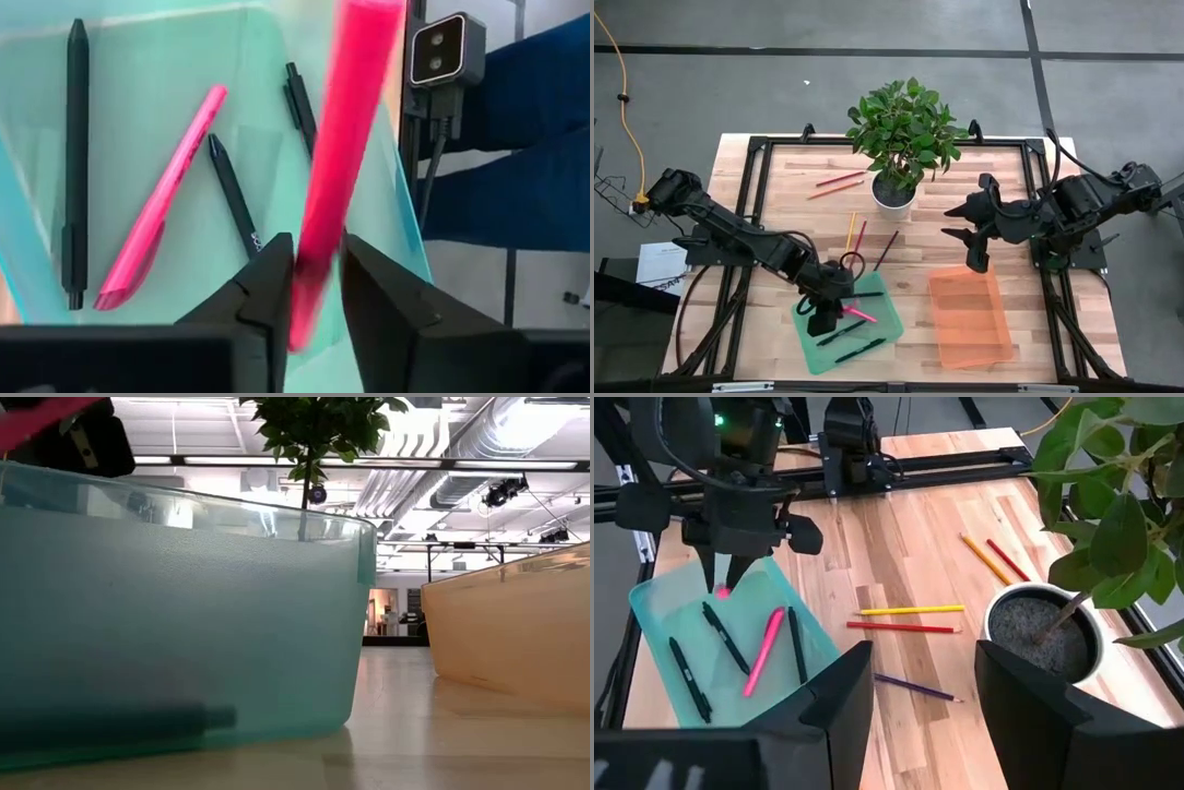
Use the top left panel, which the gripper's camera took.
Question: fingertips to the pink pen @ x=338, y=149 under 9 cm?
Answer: Yes

